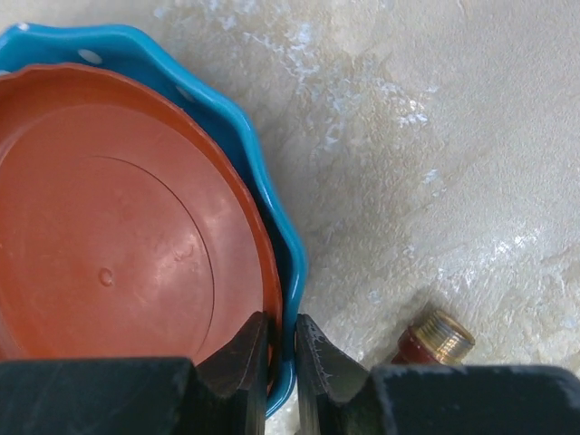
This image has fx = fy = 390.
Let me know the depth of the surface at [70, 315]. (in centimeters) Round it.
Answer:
18 centimeters
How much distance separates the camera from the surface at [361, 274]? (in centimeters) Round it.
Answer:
18 centimeters
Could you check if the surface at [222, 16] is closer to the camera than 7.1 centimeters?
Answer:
Nope
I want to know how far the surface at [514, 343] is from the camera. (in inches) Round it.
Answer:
7 inches
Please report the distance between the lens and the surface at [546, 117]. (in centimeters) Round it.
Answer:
15 centimeters
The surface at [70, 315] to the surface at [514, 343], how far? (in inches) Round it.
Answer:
8 inches
